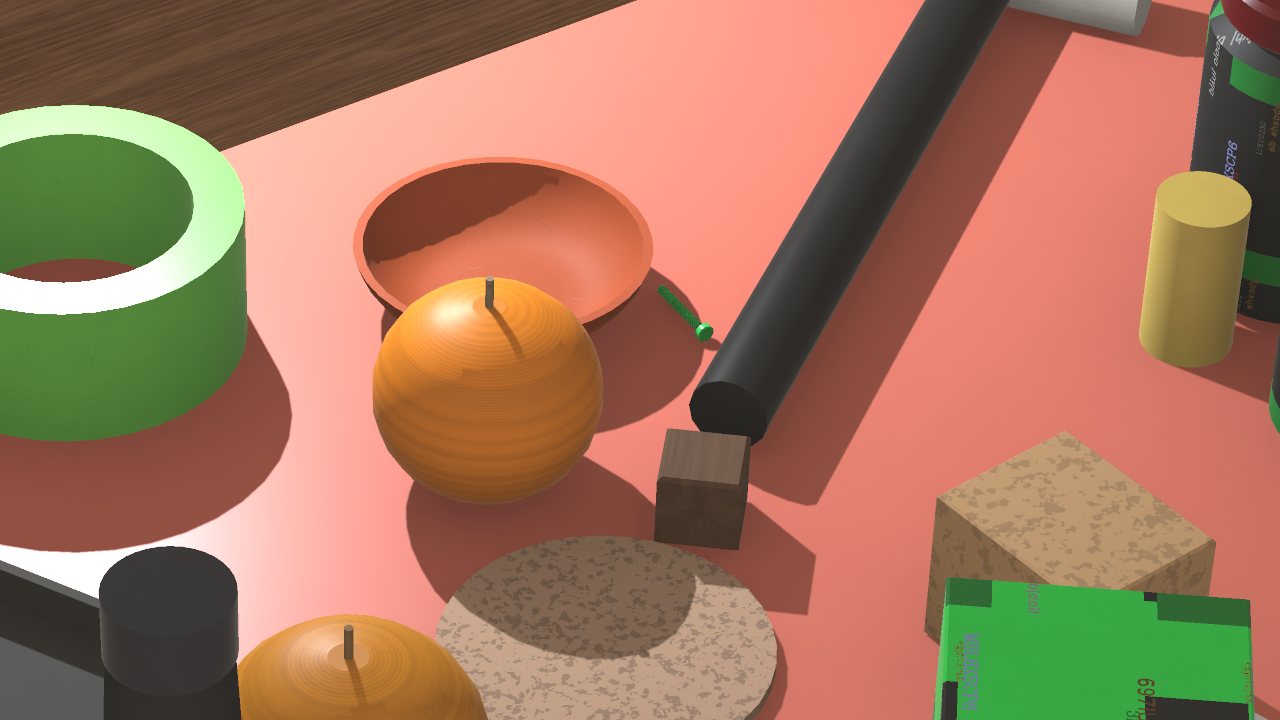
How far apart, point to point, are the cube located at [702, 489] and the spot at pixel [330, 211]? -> A string stretched from the cube located at [702, 489] to the spot at pixel [330, 211] would measure 20 centimetres.
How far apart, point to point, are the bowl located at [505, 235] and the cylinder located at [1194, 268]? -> A string stretched from the bowl located at [505, 235] to the cylinder located at [1194, 268] would measure 22 centimetres.
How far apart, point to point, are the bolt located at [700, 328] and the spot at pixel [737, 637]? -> A string stretched from the bolt located at [700, 328] to the spot at pixel [737, 637] would measure 14 centimetres.
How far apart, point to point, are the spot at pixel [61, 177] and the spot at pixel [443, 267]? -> A string stretched from the spot at pixel [61, 177] to the spot at pixel [443, 267] would measure 12 centimetres.
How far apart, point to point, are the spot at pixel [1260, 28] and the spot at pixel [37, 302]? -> A string stretched from the spot at pixel [1260, 28] to the spot at pixel [37, 302] would measure 37 centimetres.
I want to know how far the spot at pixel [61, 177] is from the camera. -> Seen from the camera, the spot at pixel [61, 177] lies at a depth of 150 centimetres.
